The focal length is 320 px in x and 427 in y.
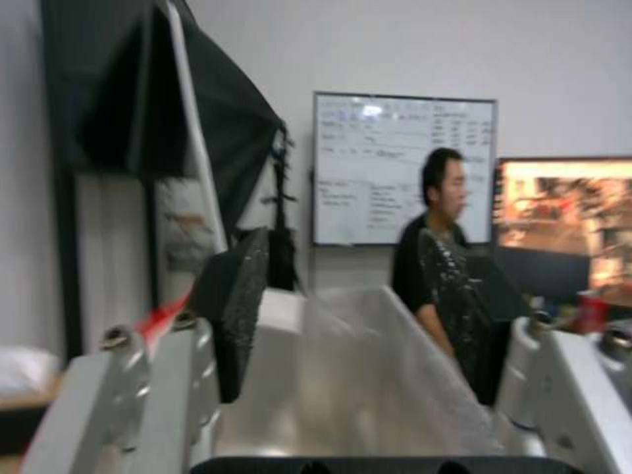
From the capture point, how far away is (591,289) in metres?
1.026

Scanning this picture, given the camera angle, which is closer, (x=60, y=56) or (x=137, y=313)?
(x=60, y=56)

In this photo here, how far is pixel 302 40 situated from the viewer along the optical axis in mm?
2485

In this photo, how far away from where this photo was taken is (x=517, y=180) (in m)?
1.130

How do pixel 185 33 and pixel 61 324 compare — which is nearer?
pixel 61 324

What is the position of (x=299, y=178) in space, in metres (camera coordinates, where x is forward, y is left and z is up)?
(2.570, 0.143, 0.344)

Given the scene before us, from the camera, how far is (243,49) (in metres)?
2.464

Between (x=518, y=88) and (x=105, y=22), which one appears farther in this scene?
(x=518, y=88)

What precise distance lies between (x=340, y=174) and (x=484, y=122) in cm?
121.0

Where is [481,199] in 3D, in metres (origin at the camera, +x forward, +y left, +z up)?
(2.593, -1.344, 0.223)

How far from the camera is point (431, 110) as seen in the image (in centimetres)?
248.2

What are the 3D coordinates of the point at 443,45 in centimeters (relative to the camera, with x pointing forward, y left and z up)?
(257.6, -102.6, 116.5)

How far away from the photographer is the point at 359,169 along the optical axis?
2465mm

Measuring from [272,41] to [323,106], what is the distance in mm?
571

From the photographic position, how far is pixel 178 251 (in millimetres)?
1741

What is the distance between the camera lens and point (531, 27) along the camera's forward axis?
2628 millimetres

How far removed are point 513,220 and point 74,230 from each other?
1.377 meters

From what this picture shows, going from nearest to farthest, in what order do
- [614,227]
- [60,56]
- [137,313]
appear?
[60,56] → [614,227] → [137,313]

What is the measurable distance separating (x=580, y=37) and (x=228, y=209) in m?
3.186

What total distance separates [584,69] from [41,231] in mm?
3705

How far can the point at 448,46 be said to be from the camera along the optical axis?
2582 millimetres

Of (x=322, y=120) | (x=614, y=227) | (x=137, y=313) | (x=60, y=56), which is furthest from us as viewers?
(x=322, y=120)

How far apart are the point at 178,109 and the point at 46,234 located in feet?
1.825
